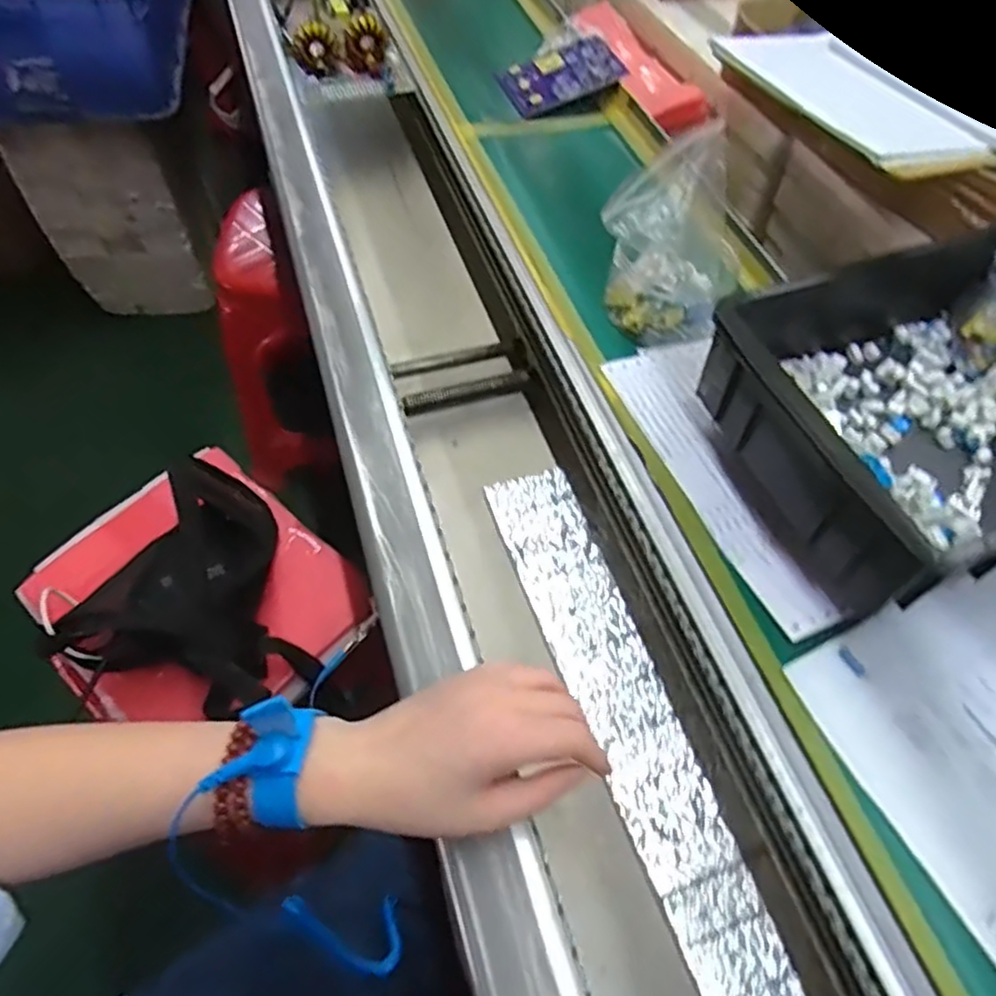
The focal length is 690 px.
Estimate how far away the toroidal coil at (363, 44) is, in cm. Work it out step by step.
Edge pixels: (369, 11), (370, 76)
Physical span ≈ 7.3 cm
Span in pixels = √((370 − 369)² + (76 − 11)²) = 65 px
Distance = focal length × physical span ÷ span in pixels = 690 × 7.3 ÷ 65 = 77.5 cm
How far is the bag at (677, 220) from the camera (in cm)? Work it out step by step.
Edge pixels: (673, 139), (694, 339)
Physical span ≈ 15.3 cm
Span in pixels = √((694 − 673)² + (339 − 139)²) = 201 px
Distance = focal length × physical span ÷ span in pixels = 690 × 15.3 ÷ 201 = 52.5 cm
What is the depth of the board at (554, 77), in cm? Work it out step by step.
Edge pixels: (510, 102), (613, 52)
Physical span ≈ 12.6 cm
Span in pixels = √((613 − 510)² + (102 − 52)²) = 114 px
Distance = focal length × physical span ÷ span in pixels = 690 × 12.6 ÷ 114 = 76.3 cm
